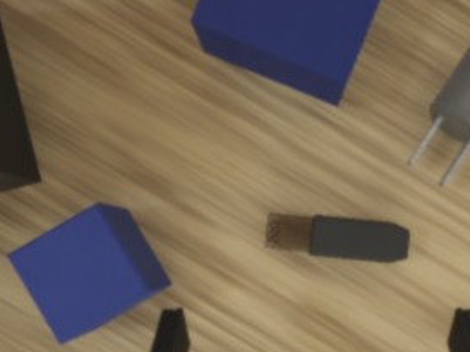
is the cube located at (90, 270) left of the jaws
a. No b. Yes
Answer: b
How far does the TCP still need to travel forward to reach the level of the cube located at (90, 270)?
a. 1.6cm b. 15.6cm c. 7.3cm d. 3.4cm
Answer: a
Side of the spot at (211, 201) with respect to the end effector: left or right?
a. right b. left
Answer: b
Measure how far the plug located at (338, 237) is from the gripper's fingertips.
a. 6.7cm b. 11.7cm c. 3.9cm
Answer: c
